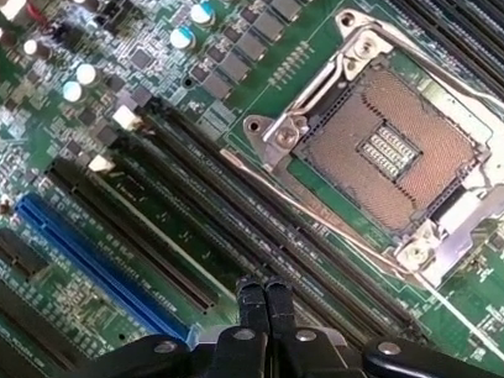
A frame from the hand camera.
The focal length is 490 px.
(1) Grasp planning: width of the empty processor socket? Measure in millimeters.
Solution: 59 mm
